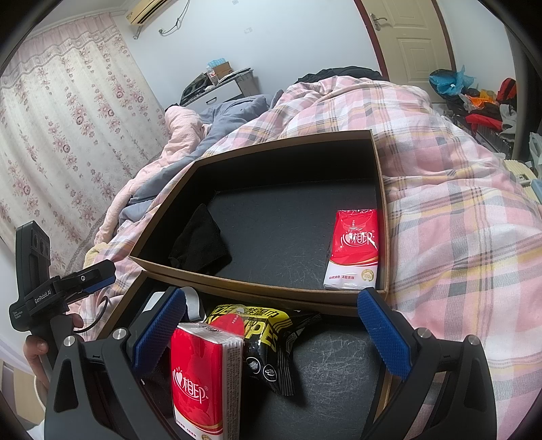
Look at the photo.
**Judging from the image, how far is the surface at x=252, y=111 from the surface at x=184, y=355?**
673mm

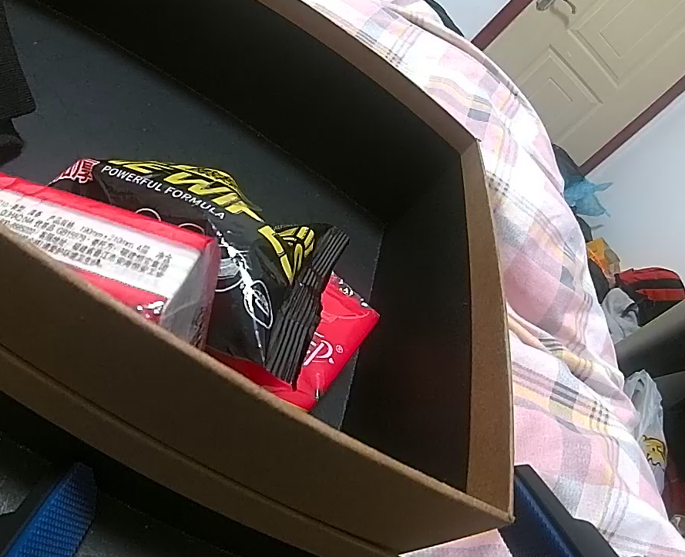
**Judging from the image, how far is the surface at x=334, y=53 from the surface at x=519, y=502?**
238mm

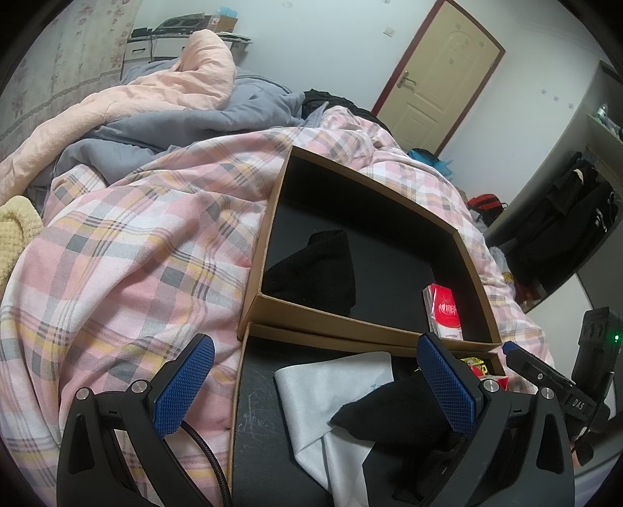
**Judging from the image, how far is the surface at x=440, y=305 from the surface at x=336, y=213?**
213mm

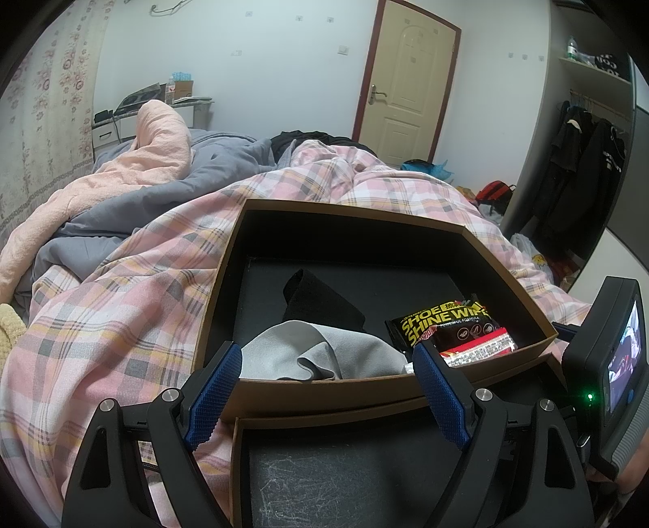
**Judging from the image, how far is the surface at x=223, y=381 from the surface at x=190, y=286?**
151mm

